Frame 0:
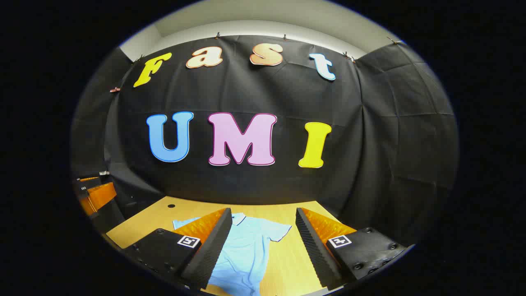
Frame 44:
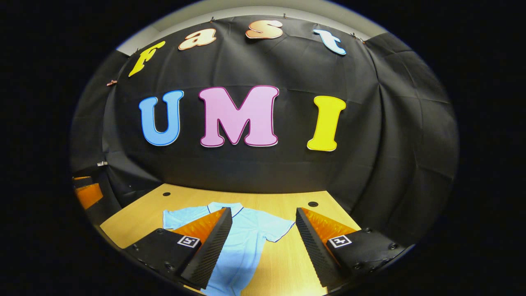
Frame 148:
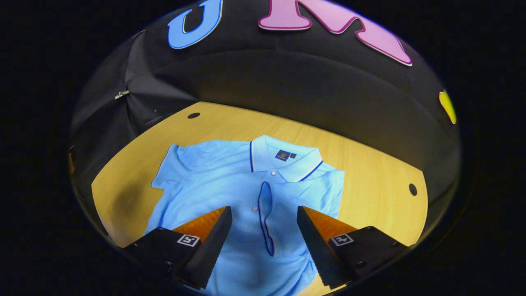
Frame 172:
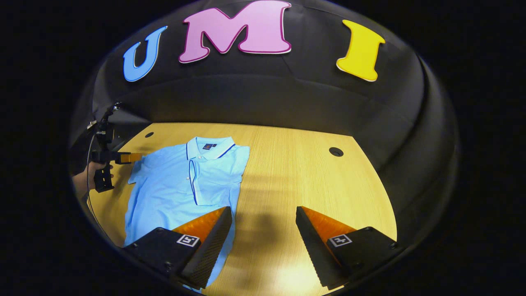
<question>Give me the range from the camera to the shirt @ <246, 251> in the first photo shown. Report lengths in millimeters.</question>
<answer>352 mm.</answer>
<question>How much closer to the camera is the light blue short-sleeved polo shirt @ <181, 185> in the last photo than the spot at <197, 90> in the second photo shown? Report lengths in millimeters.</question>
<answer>221 mm.</answer>
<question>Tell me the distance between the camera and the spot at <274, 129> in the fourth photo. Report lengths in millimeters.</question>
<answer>526 mm.</answer>
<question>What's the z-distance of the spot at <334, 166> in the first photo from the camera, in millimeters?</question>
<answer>788 mm.</answer>
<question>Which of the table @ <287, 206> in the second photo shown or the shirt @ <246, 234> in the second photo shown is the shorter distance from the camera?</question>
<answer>The shirt.</answer>
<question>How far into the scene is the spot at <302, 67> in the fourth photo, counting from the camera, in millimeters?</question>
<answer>314 mm.</answer>
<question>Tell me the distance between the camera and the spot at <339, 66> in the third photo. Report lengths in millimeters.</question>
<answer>195 mm.</answer>
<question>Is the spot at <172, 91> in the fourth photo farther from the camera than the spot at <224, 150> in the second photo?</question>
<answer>Nope.</answer>
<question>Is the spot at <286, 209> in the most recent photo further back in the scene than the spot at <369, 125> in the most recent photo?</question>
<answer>Nope.</answer>
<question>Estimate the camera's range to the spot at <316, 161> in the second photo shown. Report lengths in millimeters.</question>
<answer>654 mm.</answer>
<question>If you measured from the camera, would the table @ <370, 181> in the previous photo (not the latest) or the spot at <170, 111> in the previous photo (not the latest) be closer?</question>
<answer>The table @ <370, 181> in the previous photo (not the latest).</answer>
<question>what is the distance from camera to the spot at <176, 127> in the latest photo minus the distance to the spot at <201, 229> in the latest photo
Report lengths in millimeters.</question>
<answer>455 mm.</answer>
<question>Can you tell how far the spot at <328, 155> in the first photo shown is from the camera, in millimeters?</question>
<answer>767 mm.</answer>
